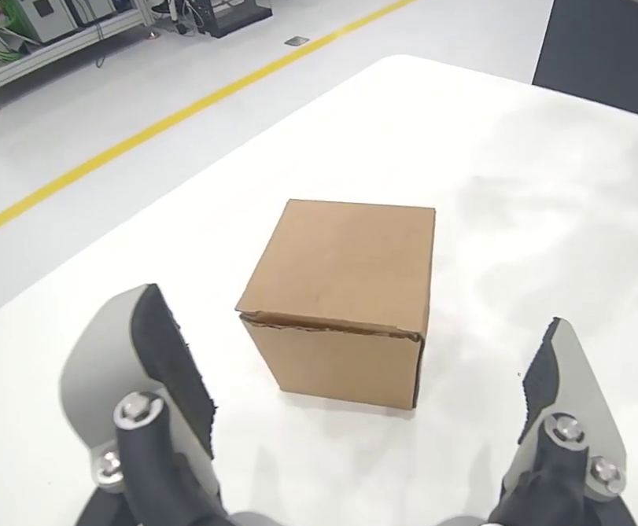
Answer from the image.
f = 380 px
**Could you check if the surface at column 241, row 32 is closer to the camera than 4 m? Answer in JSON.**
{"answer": true}

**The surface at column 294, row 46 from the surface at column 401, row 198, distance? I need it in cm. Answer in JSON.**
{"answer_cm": 237.9}

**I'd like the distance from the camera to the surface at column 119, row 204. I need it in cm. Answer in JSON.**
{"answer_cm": 152.6}

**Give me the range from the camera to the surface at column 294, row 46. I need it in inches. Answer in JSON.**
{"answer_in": 92.9}

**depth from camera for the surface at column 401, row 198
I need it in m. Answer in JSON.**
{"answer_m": 0.331}

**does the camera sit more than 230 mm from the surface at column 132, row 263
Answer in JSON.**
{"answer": true}

